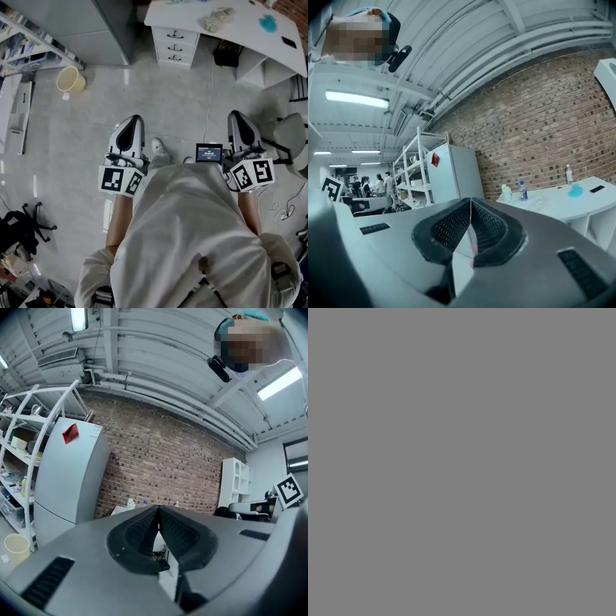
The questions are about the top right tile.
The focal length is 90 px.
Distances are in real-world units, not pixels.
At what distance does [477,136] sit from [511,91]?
861 mm

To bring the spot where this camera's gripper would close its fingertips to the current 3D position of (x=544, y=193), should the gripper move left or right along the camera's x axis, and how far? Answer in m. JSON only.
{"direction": "right", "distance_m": 0.854}

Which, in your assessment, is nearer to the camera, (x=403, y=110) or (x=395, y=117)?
(x=403, y=110)

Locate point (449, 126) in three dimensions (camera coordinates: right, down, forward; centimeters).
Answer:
(-27.7, -57.7, 188.2)

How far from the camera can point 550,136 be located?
0.759 m

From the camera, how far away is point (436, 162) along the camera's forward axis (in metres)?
1.084

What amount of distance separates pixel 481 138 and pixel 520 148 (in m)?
0.603

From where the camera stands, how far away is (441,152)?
1042 mm

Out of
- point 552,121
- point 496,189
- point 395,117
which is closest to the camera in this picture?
point 552,121

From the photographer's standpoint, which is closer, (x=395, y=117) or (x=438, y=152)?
(x=438, y=152)

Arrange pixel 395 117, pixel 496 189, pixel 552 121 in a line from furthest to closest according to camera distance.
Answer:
1. pixel 395 117
2. pixel 496 189
3. pixel 552 121

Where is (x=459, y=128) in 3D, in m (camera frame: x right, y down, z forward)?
(-0.055, -0.481, 1.684)

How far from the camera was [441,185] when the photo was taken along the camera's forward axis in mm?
1058

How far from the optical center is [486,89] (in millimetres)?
1290

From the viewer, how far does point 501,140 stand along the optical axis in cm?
116.1

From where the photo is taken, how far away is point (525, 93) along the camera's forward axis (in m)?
0.905

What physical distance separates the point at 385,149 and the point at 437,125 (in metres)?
3.593

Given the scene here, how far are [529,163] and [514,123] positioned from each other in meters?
0.532

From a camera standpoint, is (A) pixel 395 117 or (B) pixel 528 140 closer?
(B) pixel 528 140

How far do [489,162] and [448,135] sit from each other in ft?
3.233

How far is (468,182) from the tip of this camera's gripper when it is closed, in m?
1.033

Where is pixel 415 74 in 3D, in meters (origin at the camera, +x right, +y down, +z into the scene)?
(-0.841, -1.381, 1.231)

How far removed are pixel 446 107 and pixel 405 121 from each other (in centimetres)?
110.9

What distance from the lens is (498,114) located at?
1.175 metres

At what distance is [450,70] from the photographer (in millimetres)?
1299

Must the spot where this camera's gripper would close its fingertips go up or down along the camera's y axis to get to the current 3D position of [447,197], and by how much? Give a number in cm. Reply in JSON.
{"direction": "down", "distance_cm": 44.9}

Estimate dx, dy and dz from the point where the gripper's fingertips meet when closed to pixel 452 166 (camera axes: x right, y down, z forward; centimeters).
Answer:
(-10.2, 7.8, 85.3)
